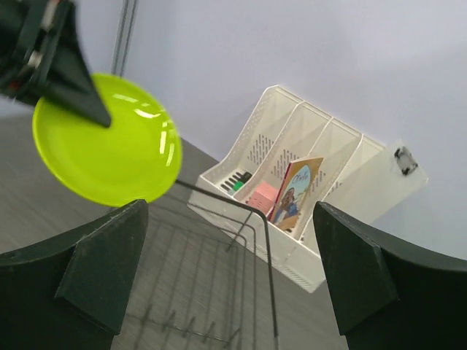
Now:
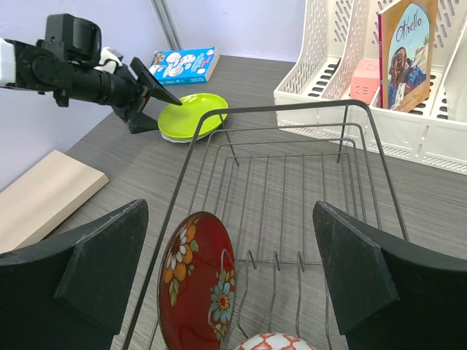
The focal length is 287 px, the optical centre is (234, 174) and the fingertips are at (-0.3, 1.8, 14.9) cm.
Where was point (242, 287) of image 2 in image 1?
[118, 342]
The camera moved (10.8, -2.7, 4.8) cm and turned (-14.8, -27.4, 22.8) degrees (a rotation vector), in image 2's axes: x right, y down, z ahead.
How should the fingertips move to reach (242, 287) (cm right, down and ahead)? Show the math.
Match in image 1: (118, 342)
Lens distortion: small
Corrected for the turn = (118, 342) rotated by (14.8, 27.4, -22.8) degrees = (313, 253)
Shift in x = 313 - 242 = 71 px
Pixels from centre = 313 - 234 = 79 px
Depth = (focal length * move right - pixels from centre * move ahead) / shift = (287 * 10.8 - 79 * 4.8) / 71 = (3099.6 - 379.2) / 71 = 2720.4 / 71 = 38.3 cm
Right of the camera = (x - centre x) * depth / focal length = (242 - 234) * 38.3 / 287 = 1.1 cm
Down from the camera = (y - centre y) * depth / focal length = (287 - 174) * 38.3 / 287 = 15.1 cm
From the fingertips = (right, down, depth) - fingertips = (1.1, 15.1, 38.3) - (-0.3, 1.8, 14.9) = (1.4, 13.3, 23.4) cm
If I closed now, would that point be between the fingertips? no
